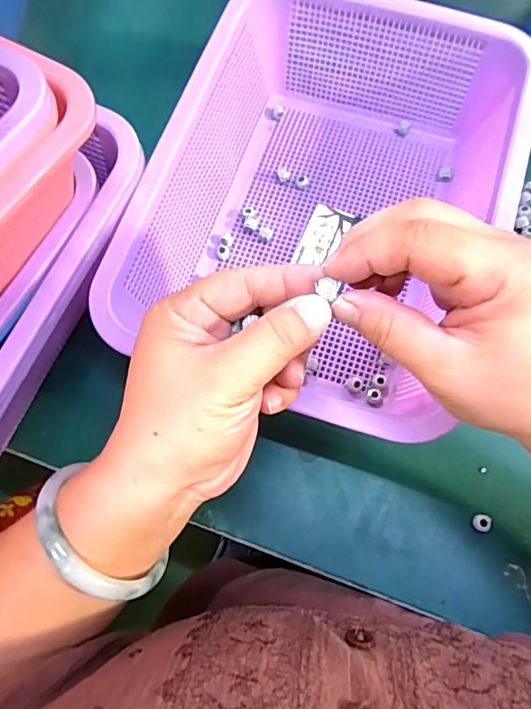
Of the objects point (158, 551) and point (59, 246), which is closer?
point (158, 551)

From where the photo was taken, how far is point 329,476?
328 mm

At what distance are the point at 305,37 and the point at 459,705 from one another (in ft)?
1.41

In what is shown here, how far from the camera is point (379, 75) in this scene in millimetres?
391

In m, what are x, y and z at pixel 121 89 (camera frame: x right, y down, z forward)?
(-0.122, -0.224, 0.425)

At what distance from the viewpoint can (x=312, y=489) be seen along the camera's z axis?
0.33 m

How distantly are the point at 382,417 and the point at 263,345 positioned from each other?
10.0 cm

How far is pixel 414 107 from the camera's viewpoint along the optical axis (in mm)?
395

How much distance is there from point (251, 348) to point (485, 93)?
30.7 centimetres

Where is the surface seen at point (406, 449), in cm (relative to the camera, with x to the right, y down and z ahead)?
(9.6, 6.5, 33.0)

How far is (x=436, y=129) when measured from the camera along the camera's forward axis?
39.8cm

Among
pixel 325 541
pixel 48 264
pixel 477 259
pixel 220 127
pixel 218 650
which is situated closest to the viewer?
pixel 477 259

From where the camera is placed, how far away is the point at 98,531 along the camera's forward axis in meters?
0.20

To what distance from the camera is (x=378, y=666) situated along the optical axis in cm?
18.8

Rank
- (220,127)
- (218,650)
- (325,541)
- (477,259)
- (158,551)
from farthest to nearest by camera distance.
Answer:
(220,127) > (325,541) > (158,551) > (218,650) > (477,259)

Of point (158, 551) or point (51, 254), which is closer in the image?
point (158, 551)

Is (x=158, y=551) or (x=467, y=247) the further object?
(x=158, y=551)

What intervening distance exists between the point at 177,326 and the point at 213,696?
13.6 cm

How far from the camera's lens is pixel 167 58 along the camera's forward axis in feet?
1.45

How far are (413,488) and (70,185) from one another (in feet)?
0.94

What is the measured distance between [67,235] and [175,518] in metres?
0.18

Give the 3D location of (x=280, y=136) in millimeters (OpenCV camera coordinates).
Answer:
(13, -181, 412)

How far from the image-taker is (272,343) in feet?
0.63
